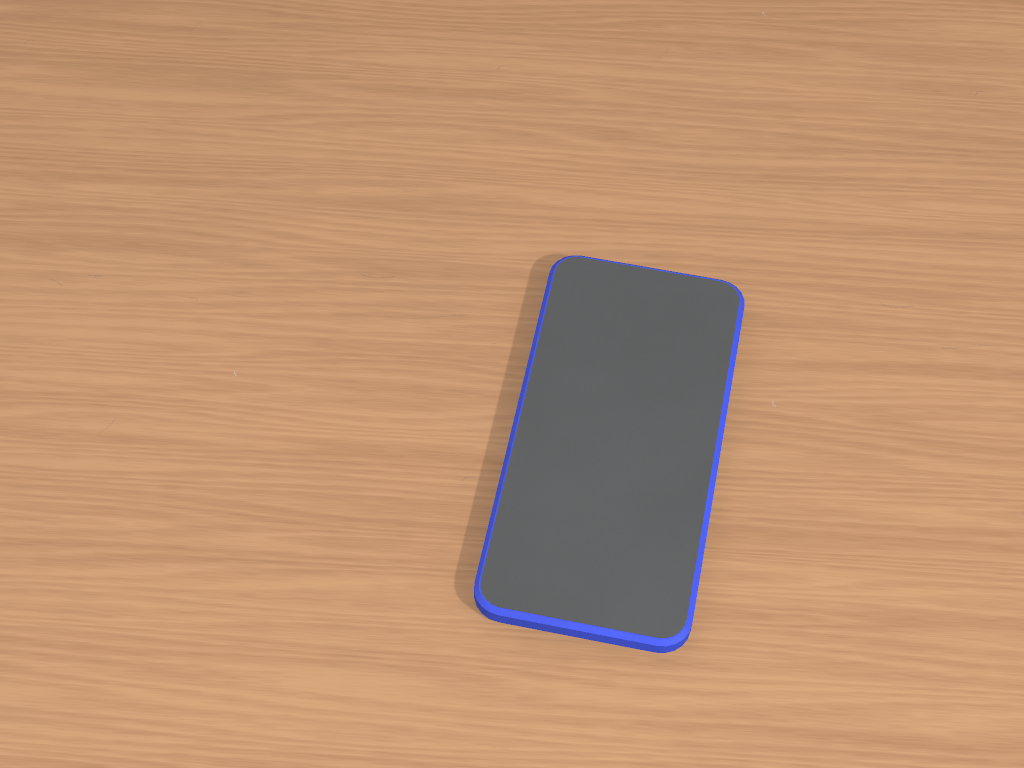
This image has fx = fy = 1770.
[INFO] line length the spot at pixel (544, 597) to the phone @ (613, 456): 6 centimeters
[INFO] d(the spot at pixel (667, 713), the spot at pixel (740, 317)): 15 centimeters
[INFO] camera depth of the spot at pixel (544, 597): 55 centimeters
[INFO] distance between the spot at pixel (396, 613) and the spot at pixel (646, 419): 11 centimeters
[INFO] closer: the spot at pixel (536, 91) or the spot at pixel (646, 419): the spot at pixel (646, 419)
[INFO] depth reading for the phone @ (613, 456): 58 centimeters
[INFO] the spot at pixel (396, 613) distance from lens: 56 centimeters
